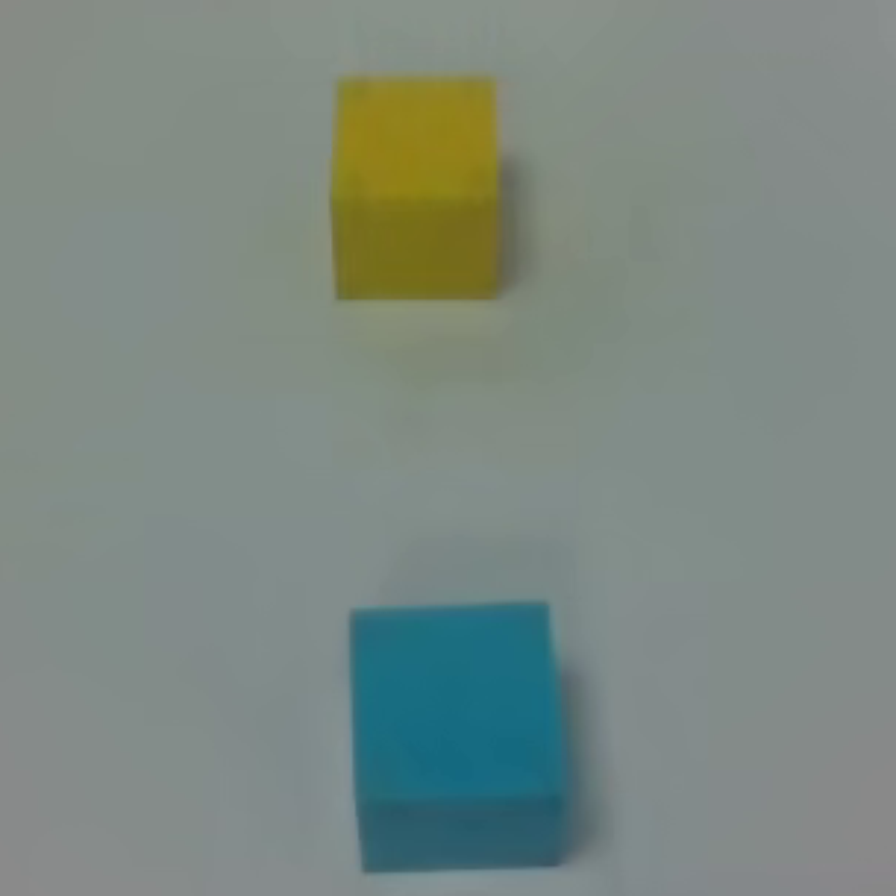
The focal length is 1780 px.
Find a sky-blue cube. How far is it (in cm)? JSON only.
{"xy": [453, 732], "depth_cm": 34.1}
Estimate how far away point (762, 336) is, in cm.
44.3
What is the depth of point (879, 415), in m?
0.427
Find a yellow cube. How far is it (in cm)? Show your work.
Pixel: (412, 189)
Edges: (415, 77), (415, 298)
Size in the image = 298 - 77 = 221 px
Actual size: about 5.5 cm
Depth = focal length * actual size / size in the image = 1780 * 5.5 / 221 = 44.3 cm
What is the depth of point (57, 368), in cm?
44.6
